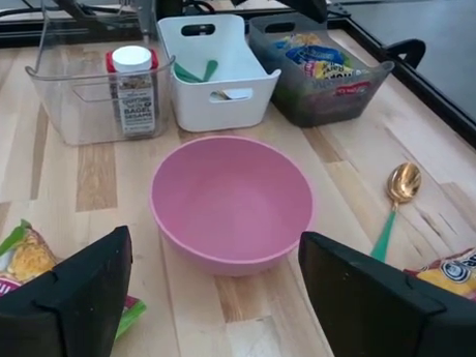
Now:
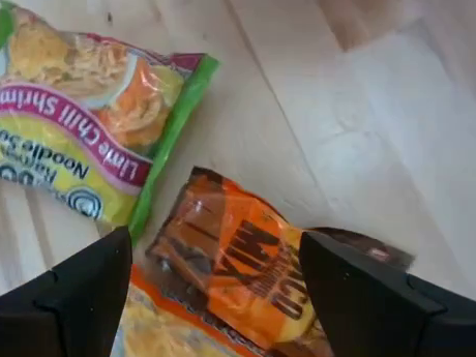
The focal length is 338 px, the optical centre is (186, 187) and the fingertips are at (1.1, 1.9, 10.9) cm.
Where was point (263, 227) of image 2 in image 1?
out of view
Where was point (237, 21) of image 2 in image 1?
[164, 268]
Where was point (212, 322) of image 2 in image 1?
out of view
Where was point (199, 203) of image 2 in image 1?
out of view
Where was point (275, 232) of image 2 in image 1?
out of view
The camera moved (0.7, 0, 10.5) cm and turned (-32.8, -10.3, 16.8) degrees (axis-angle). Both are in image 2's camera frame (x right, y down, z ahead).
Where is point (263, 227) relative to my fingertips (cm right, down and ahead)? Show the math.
In image 1: out of view, so can't triangulate
Depth ≈ 16.8 cm
Right of the camera = (x − centre x) × depth / focal length = (263 − 186) × 16.8 / 338 = 3.8 cm
Down from the camera = (y − centre y) × depth / focal length = (227 − 187) × 16.8 / 338 = 2.0 cm
Offset = (right, down, depth) − fingertips = (3.8, 2.0, 16.8) − (1.1, 1.9, 10.9) = (2.7, 0.1, 5.9) cm
If I closed now, would that point be between the fingertips? no
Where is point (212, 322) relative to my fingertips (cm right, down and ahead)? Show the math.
In image 1: out of view, so can't triangulate
Depth ≈ 16.8 cm
Right of the camera = (x − centre x) × depth / focal length = (212 − 186) × 16.8 / 338 = 1.3 cm
Down from the camera = (y − centre y) × depth / focal length = (322 − 187) × 16.8 / 338 = 6.7 cm
Offset = (right, down, depth) − fingertips = (1.3, 6.7, 16.8) − (1.1, 1.9, 10.9) = (0.2, 4.8, 5.9) cm
If I closed now, would that point be between the fingertips? no
